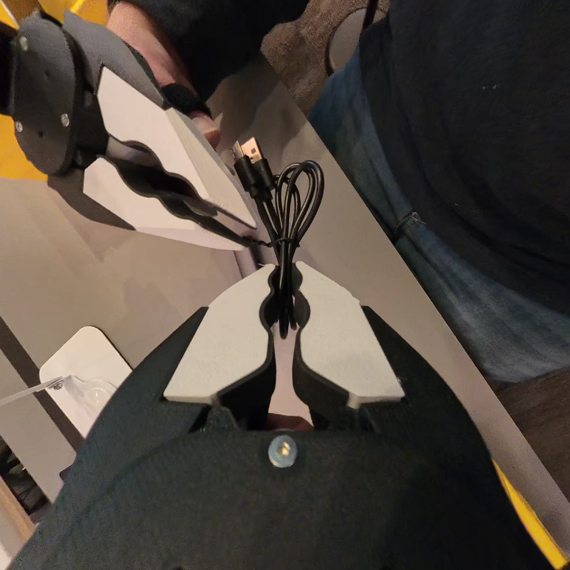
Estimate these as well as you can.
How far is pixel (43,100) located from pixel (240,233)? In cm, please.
19.6 centimeters

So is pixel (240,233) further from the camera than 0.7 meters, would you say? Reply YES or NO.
NO

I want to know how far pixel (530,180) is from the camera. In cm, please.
15.9 centimeters

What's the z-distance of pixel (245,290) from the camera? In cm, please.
10.3 centimeters

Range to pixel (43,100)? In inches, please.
5.0 inches

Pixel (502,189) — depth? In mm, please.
178 millimeters

